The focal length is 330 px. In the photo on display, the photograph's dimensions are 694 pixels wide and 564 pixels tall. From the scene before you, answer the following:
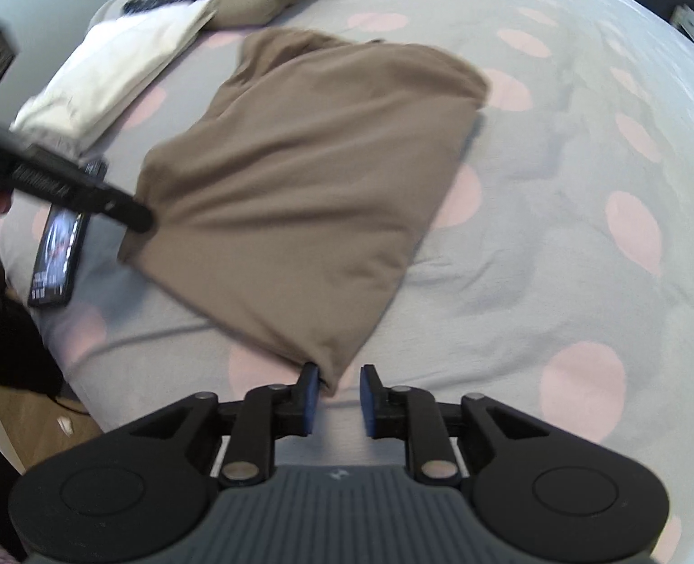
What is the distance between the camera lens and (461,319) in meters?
0.201

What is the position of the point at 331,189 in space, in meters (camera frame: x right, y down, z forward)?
(-0.010, -0.058, 0.206)

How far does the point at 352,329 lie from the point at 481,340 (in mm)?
80

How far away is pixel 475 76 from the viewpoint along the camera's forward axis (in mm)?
240

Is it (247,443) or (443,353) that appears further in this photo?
(443,353)

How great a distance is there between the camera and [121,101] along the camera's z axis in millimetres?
287

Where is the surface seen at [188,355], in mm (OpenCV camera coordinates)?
(-105, 49, 205)

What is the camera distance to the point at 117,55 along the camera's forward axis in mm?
309

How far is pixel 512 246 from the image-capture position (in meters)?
0.216

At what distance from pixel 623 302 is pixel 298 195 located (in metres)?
0.251

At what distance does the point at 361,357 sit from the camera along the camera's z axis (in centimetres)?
19.7

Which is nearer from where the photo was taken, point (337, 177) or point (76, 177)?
point (76, 177)

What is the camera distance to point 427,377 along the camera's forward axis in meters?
0.190

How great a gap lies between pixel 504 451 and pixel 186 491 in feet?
0.204

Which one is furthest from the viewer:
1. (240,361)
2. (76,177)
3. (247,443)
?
(240,361)

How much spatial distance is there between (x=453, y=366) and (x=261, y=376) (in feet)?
0.380

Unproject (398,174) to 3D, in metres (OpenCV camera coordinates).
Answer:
(0.033, -0.068, 0.207)

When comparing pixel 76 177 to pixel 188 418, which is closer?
pixel 188 418

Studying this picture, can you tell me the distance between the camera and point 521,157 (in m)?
0.245

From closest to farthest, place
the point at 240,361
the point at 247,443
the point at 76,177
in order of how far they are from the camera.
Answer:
1. the point at 247,443
2. the point at 76,177
3. the point at 240,361

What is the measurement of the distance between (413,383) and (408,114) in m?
0.183

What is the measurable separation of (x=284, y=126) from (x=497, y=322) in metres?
0.194

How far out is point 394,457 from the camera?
17.6 centimetres
